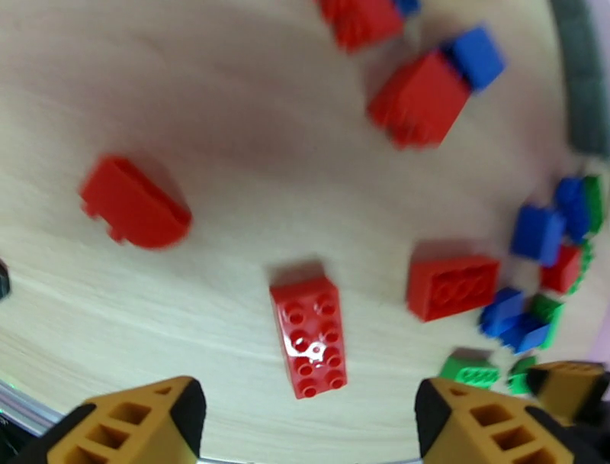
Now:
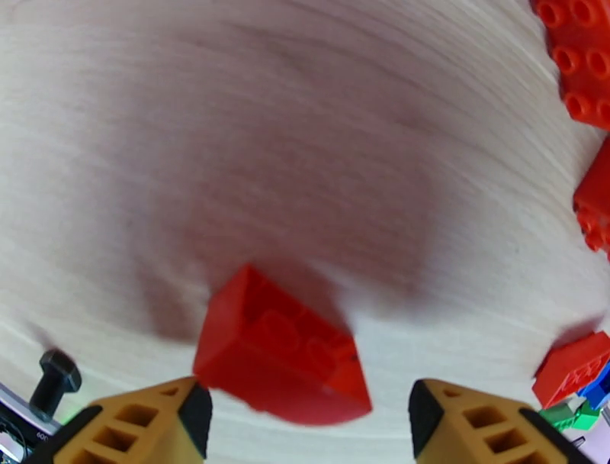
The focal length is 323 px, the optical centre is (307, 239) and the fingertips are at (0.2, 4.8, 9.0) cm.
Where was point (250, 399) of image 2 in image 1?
[114, 225]
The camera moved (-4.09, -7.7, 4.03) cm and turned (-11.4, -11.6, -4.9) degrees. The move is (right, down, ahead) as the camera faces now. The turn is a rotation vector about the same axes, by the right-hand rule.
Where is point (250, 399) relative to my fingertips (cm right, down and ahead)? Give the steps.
Match in image 1: (114, 225)
Lens distortion: too large to triangulate
Depth by eye: about 7.2 cm
Right of the camera: about -1.4 cm
Down from the camera: about 4.0 cm
Offset = (right, down, depth) - fingertips = (-1.4, 4.0, 7.2) - (0.2, 4.8, 9.0) = (-1.6, -0.8, -1.8) cm
If I closed now, would that point be between the fingertips? maybe
